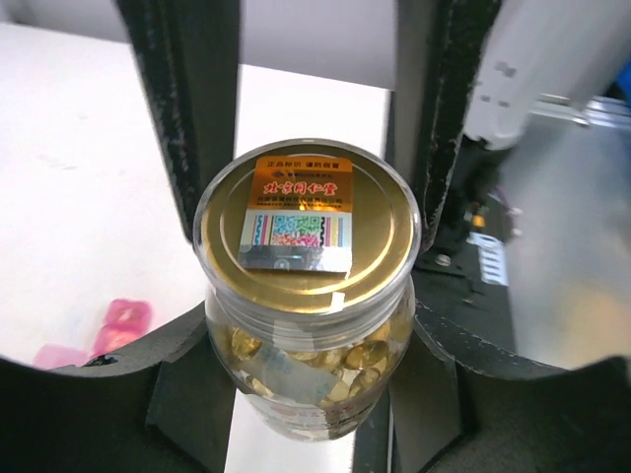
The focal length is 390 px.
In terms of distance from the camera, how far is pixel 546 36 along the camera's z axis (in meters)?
0.306

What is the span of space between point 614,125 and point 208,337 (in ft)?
2.659

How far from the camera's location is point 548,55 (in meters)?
0.315

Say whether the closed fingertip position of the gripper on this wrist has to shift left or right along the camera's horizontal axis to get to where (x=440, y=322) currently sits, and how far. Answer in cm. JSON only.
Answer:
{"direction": "right", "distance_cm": 3.3}

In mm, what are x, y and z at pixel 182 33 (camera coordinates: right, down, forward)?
(-26, -40, 72)

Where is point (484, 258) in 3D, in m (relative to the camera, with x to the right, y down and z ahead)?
(0.208, 0.020, 0.483)

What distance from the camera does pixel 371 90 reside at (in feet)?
2.148

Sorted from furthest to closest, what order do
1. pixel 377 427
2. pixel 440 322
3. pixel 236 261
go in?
1. pixel 377 427
2. pixel 440 322
3. pixel 236 261

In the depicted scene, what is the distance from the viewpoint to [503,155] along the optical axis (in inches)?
15.30

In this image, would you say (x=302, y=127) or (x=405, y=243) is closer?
(x=405, y=243)

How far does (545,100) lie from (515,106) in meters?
0.419

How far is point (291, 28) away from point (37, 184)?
0.459 m

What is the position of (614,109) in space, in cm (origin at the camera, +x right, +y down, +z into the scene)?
(52.8, -23.7, 68.2)

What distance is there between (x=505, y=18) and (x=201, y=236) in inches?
13.70

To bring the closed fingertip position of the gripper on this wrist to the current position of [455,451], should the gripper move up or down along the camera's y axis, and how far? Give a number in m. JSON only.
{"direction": "down", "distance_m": 0.021}

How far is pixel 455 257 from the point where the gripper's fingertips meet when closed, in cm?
36.7

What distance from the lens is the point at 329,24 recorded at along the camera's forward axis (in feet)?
2.107

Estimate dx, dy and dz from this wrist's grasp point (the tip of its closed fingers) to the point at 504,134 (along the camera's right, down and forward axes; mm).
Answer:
(179, -120, 216)

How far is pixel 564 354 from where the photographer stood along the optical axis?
423 millimetres

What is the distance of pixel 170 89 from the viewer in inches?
3.07

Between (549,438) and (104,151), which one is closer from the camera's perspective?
(549,438)

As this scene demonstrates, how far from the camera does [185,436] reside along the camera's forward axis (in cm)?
7.7

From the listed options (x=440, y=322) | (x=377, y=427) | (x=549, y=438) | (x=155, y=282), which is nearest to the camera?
(x=549, y=438)

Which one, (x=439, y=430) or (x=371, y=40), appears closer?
(x=439, y=430)

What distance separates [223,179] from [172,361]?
0.037 meters

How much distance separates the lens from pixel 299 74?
2.167 ft

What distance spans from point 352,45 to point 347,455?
2.040 ft
